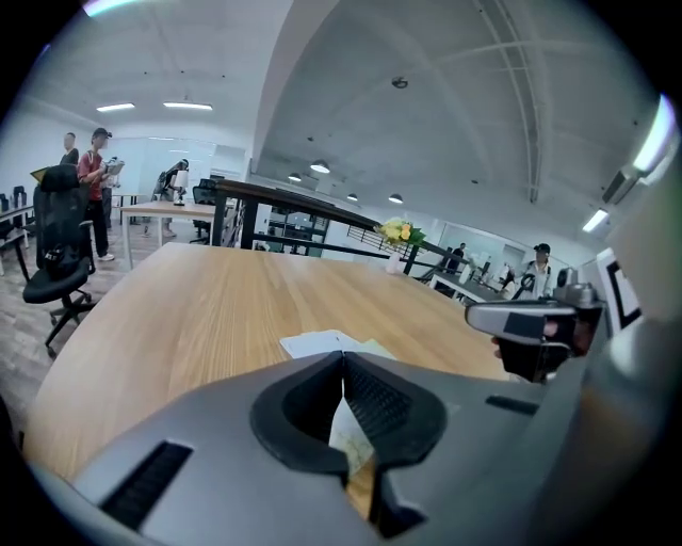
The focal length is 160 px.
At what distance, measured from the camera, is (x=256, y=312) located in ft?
0.908

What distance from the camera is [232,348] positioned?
0.190 meters

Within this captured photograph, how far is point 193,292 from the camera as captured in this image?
0.259m

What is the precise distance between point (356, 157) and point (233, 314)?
212.96 inches

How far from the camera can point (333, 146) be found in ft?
12.791

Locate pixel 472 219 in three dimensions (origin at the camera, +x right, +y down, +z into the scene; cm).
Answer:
(418.5, -172.5, 414.8)

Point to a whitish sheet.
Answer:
(346, 435)

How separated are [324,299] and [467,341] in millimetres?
422

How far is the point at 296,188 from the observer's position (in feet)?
19.163

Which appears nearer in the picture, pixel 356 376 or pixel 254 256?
pixel 356 376

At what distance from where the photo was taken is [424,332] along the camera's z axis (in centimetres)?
37.4

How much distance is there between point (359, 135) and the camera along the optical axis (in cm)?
325.7

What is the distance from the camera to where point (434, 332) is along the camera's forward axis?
1.260 feet

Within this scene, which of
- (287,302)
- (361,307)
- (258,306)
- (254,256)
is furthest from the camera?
(254,256)

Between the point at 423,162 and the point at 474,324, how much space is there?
499.7 cm

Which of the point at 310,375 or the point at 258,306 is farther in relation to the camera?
the point at 258,306

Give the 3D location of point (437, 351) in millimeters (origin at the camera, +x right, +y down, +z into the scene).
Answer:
(214, 172, 306)

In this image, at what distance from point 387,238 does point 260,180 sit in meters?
6.364
